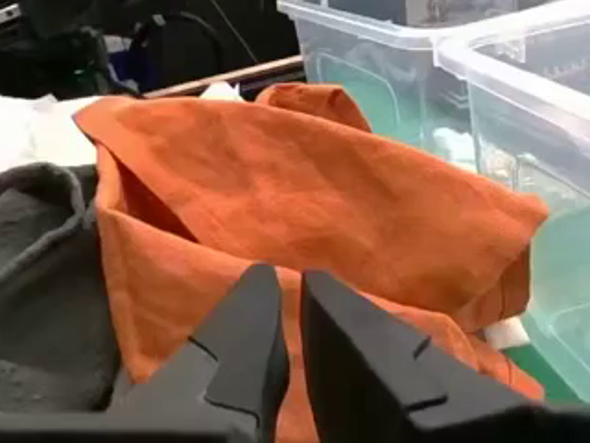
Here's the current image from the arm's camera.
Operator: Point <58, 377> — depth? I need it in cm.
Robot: 25.1 cm
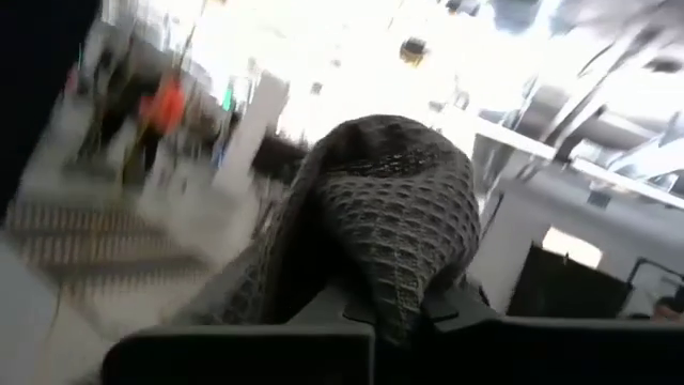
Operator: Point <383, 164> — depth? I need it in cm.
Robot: 9.7 cm
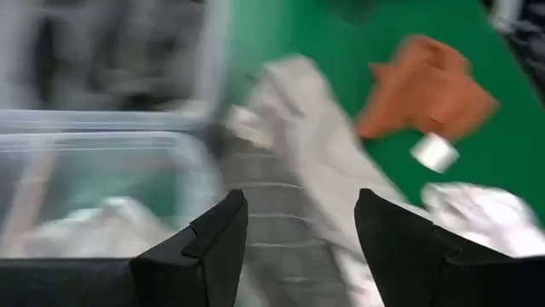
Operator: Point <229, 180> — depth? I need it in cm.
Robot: 32.7 cm
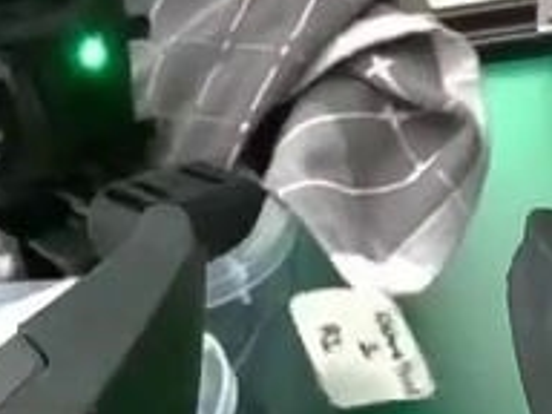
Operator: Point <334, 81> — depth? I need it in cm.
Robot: 36.2 cm
